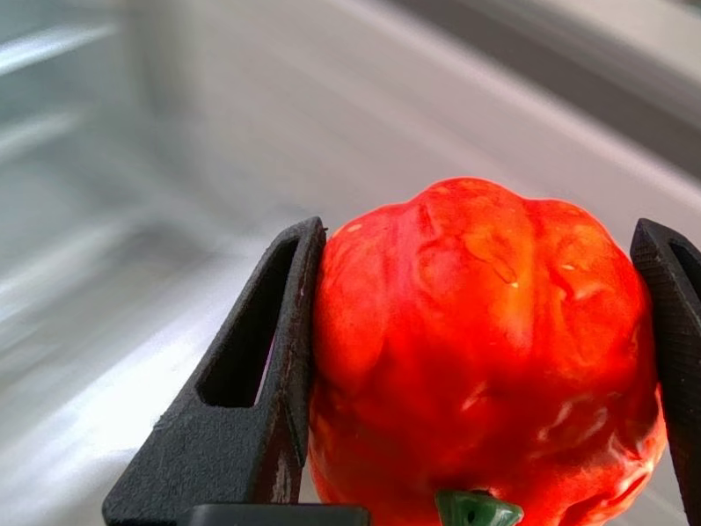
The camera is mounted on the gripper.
Which is the closer of the two, point x=550, y=185 or point x=127, y=259? Answer: point x=550, y=185
quick check: point x=133, y=252 or point x=224, y=478 closer to cam? Answer: point x=224, y=478
What's the length of the vector from point x=133, y=252 to point x=34, y=178 in inches? Answer: 4.5in
Compute the depth of point x=36, y=321 in camera coordinates. [inches] Answer: 19.8in
What distance is point x=98, y=229 from the camera at in inches? Answer: 21.5in
Give the depth of point x=34, y=178 relative to the camera. [inches] Answer: 21.9in
